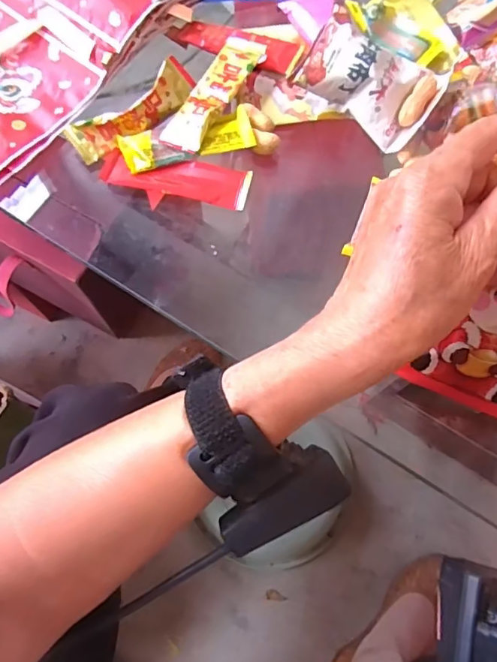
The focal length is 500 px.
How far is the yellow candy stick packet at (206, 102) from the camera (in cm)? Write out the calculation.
Endpoints: (251, 41), (175, 149)
True size ≈ 10.2 cm
Size in the image = √((251 − 175)² + (149 − 41)²) = 132 px
Distance = focal length × true size ÷ size in the image = 500 × 10.2 ÷ 132 = 38.6 cm
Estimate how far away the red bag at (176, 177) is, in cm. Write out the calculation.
Endpoints: (99, 173), (248, 196)
True size ≈ 11.2 cm
Size in the image = √((248 − 99)² + (196 − 173)²) = 151 px
Distance = focal length × true size ÷ size in the image = 500 × 11.2 ÷ 151 = 37.1 cm
